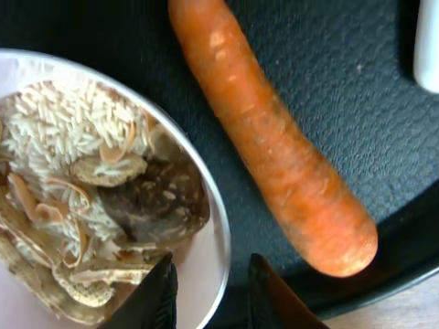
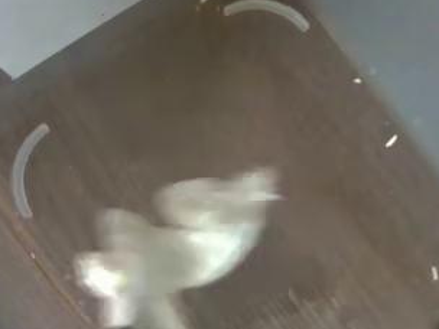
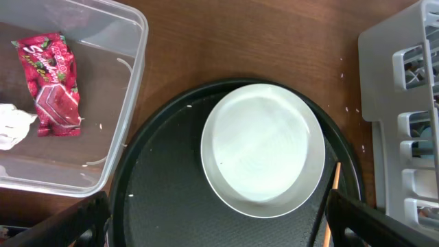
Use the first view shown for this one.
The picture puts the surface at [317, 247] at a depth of 11 cm.
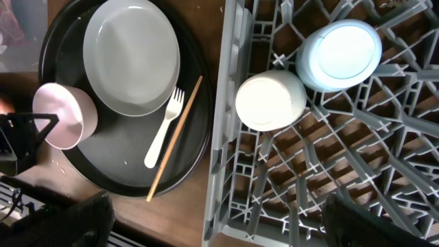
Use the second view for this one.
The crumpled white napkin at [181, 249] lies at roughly 20 cm from the camera.
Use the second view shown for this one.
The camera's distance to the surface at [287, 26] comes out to 22 cm.
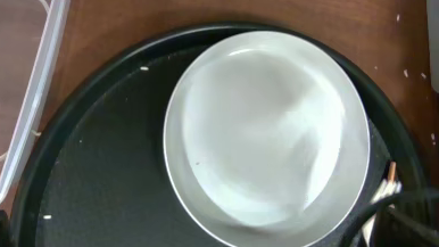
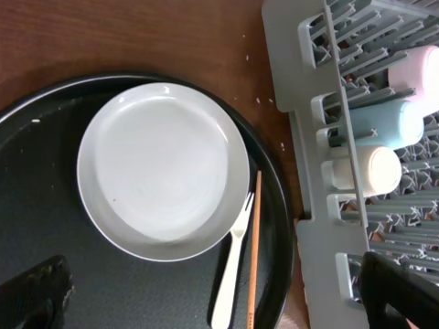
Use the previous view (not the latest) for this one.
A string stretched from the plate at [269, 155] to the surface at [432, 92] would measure 20 cm.
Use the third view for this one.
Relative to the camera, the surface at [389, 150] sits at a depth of 33 cm.
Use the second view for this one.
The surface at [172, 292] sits 20 cm from the camera.
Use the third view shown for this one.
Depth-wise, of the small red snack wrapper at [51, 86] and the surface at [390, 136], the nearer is the small red snack wrapper at [51, 86].
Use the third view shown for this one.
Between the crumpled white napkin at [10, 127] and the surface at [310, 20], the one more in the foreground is the crumpled white napkin at [10, 127].
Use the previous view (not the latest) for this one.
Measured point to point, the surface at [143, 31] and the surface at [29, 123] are 15 cm apart.
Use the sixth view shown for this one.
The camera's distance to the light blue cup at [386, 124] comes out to 37 cm.
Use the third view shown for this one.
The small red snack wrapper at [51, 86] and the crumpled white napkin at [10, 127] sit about 6 cm from each other.
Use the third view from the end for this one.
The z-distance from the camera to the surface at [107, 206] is 9 cm.
